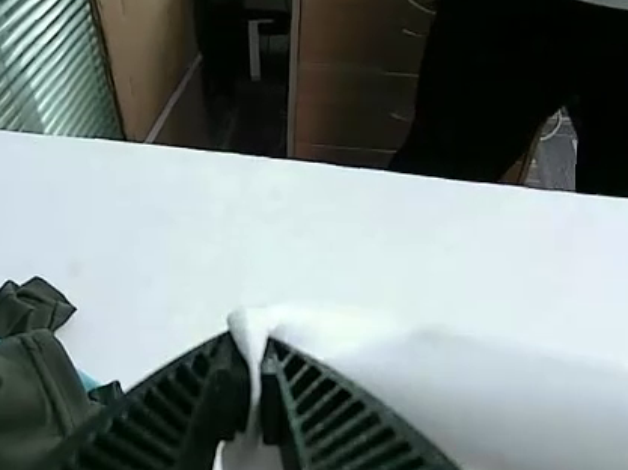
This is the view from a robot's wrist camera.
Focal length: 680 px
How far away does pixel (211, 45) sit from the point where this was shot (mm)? 2007 millimetres
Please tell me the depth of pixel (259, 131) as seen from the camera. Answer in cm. 208.9 centimetres
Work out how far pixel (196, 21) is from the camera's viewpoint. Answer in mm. 1811 millimetres
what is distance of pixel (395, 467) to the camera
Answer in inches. 3.6 inches
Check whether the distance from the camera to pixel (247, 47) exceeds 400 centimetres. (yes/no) no
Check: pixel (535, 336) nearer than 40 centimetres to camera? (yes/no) no
